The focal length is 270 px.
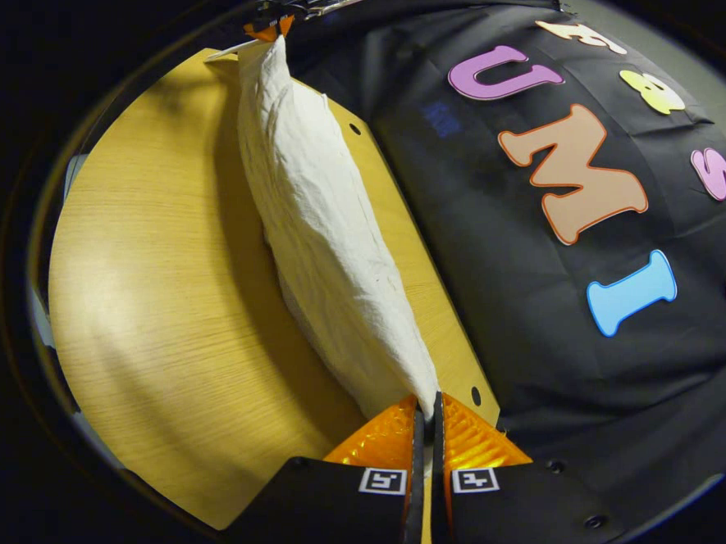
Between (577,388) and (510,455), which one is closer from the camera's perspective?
(510,455)

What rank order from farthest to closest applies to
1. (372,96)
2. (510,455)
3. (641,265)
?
(372,96), (641,265), (510,455)

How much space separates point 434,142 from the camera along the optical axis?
64.8 centimetres

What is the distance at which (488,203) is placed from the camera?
58.6cm

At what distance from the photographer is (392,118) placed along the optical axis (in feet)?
2.193

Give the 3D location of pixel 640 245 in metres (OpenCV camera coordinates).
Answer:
(0.627, -0.089, 0.347)

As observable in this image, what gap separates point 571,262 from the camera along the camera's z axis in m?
0.463

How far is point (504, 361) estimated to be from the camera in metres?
0.581

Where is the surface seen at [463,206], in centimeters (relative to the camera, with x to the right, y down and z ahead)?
(25.7, -19.9, 63.4)

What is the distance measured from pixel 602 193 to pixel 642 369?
0.567 meters

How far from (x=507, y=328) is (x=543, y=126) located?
0.608 metres

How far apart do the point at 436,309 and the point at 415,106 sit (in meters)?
0.657

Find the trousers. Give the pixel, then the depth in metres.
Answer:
(319, 223), 0.137 metres

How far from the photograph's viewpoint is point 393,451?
0.254ft

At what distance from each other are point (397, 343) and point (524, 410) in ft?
2.407

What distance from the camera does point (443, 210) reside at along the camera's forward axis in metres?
0.678

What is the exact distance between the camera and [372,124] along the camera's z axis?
0.705 metres

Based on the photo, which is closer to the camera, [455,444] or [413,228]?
[455,444]
